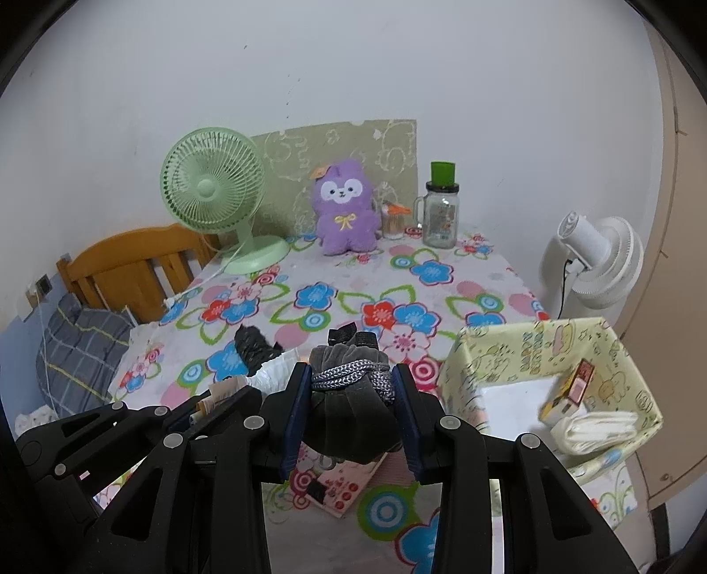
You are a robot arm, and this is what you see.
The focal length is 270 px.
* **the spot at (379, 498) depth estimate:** 19.9 centimetres.
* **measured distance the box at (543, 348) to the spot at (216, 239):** 78.9 centimetres.
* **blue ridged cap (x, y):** No blue ridged cap in this image.
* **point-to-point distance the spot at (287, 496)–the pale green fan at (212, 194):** 47.0 centimetres.
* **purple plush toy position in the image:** (347, 207)
